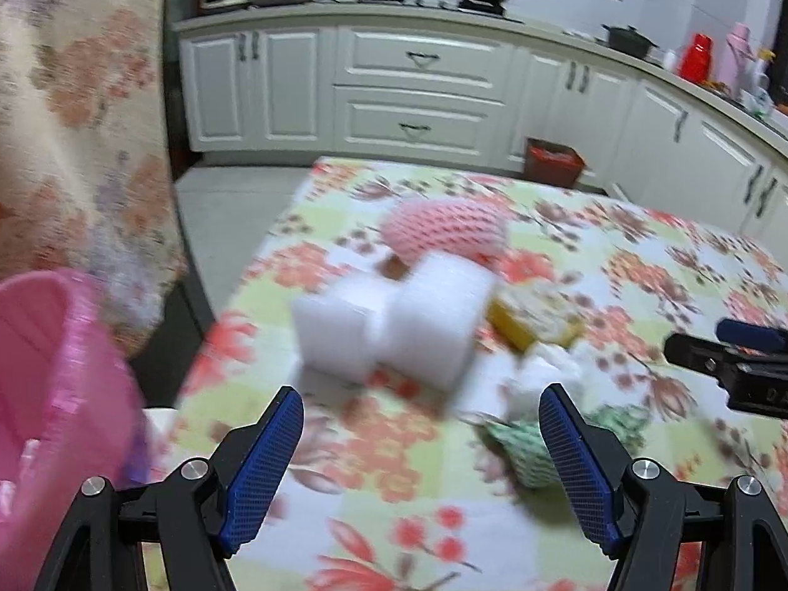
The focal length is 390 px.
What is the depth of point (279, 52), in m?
1.306
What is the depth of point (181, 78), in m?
1.430
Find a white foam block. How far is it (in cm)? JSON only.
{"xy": [436, 314], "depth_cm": 22.1}
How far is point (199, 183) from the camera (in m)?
1.584
